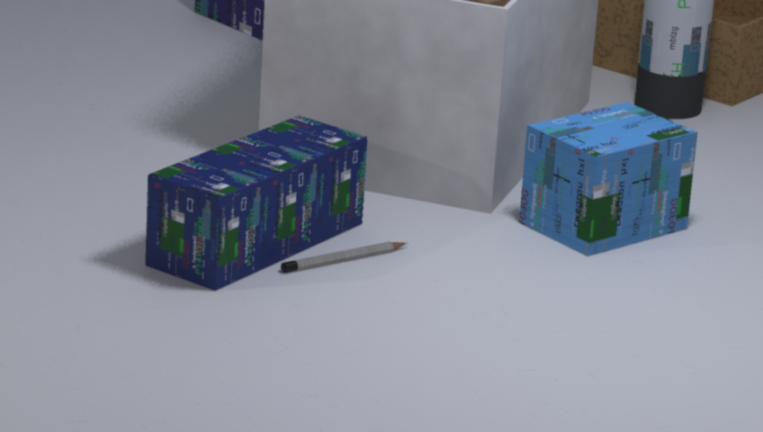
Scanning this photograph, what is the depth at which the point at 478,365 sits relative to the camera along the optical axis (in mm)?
1860

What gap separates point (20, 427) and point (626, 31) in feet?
2.988

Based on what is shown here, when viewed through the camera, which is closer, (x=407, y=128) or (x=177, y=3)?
(x=407, y=128)

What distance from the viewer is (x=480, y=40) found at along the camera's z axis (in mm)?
2081

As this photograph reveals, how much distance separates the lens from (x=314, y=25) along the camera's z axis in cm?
212.3

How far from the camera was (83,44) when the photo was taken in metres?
2.458

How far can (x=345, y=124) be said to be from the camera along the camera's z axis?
7.032 ft

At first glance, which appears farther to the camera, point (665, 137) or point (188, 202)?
point (665, 137)

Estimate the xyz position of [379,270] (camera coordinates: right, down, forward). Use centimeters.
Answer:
(-0.2, 4.1, 200.7)

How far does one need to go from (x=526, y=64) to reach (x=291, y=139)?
0.224 m

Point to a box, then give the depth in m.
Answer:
[607,177], 2.041 m

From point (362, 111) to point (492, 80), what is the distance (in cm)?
11.4

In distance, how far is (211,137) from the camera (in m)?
2.251

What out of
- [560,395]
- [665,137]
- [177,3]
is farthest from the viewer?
[177,3]

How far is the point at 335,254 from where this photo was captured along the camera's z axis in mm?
2012

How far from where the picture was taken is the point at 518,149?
2177 mm

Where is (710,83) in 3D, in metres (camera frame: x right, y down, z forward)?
(0.296, -0.120, 2.414)

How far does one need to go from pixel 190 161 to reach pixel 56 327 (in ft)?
0.603
